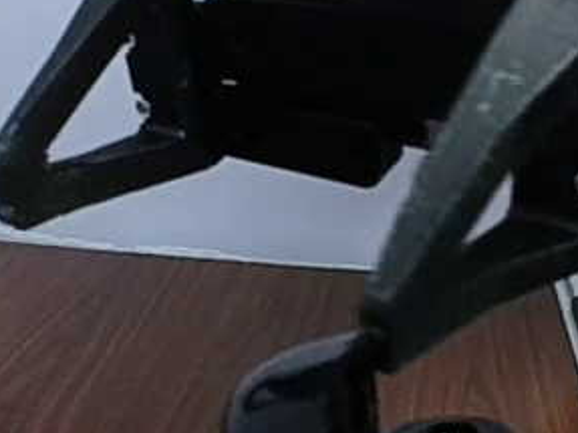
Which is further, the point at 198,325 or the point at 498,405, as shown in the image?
the point at 198,325

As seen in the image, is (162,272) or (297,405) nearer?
(297,405)

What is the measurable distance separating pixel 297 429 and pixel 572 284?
65.3 centimetres

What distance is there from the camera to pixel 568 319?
0.607 metres

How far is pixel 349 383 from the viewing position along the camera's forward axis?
8.7 cm

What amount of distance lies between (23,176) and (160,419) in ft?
1.331

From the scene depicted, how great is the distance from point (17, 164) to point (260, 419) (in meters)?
0.080

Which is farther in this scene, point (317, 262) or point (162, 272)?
point (317, 262)

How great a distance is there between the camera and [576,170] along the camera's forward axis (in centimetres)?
12.1

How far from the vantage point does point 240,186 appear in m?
0.754

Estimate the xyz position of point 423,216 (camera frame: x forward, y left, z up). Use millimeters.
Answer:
(89, -18, 0)

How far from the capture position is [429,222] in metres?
0.088

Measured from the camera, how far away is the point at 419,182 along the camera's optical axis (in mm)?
92

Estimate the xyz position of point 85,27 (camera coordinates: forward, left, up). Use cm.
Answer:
(14.4, 4.7, 4.1)

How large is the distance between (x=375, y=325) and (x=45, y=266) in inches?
28.06

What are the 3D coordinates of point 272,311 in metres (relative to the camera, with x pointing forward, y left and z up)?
(0.643, 0.016, -0.089)

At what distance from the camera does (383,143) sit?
0.533 ft

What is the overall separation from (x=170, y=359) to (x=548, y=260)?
498mm

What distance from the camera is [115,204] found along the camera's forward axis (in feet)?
2.622

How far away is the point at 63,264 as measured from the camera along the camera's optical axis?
0.739m

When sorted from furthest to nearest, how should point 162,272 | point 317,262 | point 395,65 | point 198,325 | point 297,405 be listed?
point 317,262, point 162,272, point 198,325, point 395,65, point 297,405

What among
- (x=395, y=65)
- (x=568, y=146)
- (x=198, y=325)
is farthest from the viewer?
(x=198, y=325)

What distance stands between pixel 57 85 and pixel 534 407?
467mm
